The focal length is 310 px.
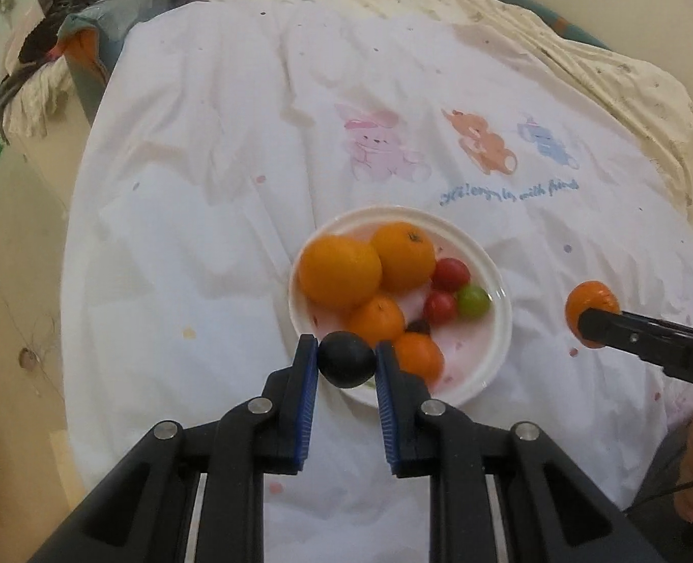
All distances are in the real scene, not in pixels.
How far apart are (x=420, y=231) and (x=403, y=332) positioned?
3.45 inches

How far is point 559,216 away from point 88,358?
1.810 feet

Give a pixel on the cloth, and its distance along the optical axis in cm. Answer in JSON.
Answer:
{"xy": [220, 186], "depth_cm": 29.2}

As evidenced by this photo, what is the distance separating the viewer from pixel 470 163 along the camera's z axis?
1.183 feet

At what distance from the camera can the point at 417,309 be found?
0.277 metres

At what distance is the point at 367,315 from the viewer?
23.6 centimetres

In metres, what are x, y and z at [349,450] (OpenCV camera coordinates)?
(0.003, 0.124, 0.206)

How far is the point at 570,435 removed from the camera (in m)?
0.206

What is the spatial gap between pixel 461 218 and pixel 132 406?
354 mm

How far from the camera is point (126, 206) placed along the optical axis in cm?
25.0

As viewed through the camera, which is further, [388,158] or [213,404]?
[388,158]

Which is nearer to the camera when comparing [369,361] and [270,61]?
[369,361]

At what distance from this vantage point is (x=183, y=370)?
0.641 ft

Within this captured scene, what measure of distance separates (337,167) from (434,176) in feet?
0.385

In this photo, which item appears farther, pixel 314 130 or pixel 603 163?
pixel 603 163

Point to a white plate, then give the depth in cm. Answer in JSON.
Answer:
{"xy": [496, 328], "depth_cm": 25.6}

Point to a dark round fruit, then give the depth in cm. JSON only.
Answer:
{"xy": [344, 359], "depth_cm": 11.3}

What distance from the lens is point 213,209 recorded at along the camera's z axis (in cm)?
27.8

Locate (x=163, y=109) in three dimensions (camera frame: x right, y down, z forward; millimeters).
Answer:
(-229, -213, 298)

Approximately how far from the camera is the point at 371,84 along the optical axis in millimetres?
420
